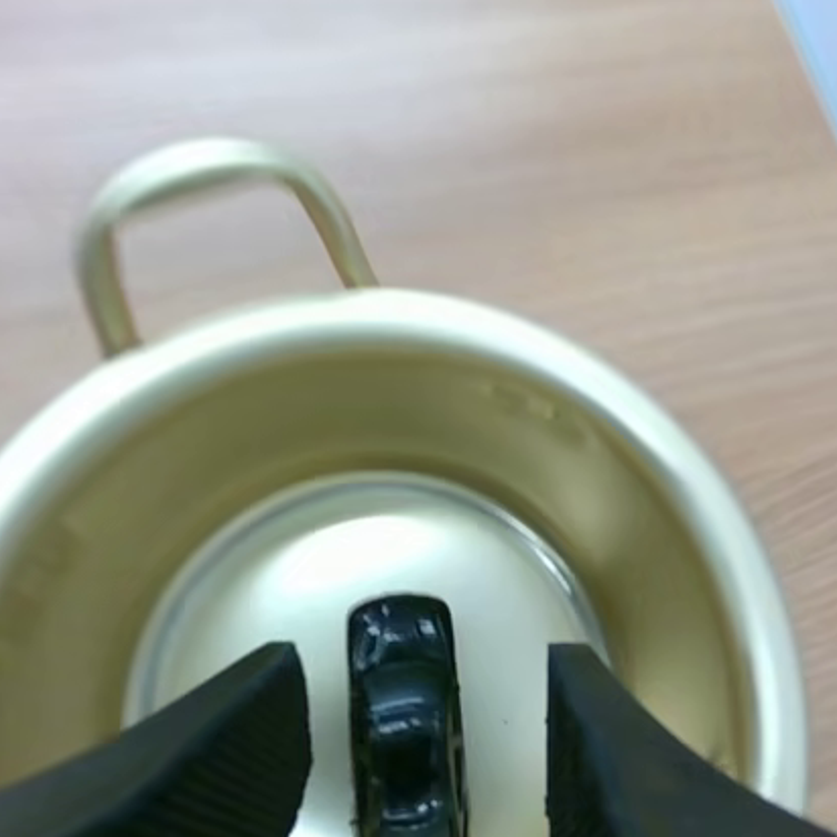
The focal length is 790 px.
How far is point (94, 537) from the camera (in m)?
0.166
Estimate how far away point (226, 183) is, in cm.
24.8
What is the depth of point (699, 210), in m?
0.271
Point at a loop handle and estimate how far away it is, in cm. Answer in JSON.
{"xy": [206, 163], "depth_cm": 24.7}
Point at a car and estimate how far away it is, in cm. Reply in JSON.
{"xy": [403, 734], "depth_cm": 16.5}
